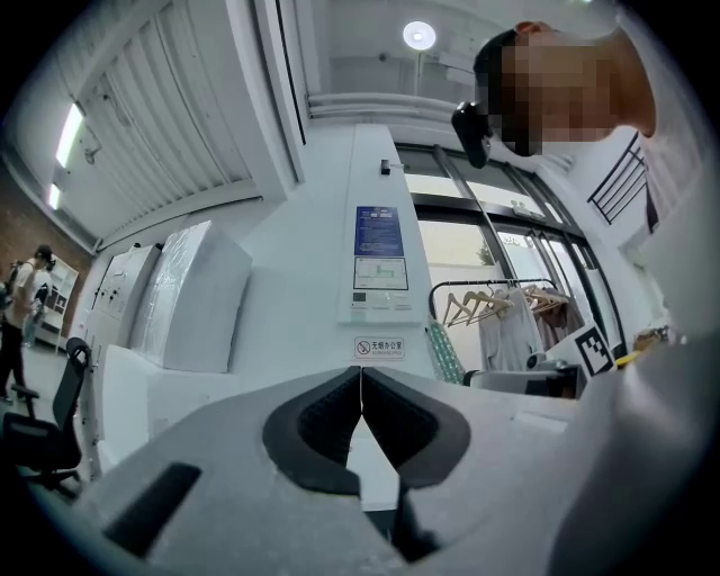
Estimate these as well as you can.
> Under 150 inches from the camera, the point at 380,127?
Yep.
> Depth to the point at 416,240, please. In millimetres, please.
1047 millimetres.
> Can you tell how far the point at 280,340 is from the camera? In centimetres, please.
81.1 centimetres.
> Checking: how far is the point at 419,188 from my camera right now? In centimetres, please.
193.7 centimetres.
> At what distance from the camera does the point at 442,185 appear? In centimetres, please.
201.0 centimetres.
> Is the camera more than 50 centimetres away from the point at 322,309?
Yep.
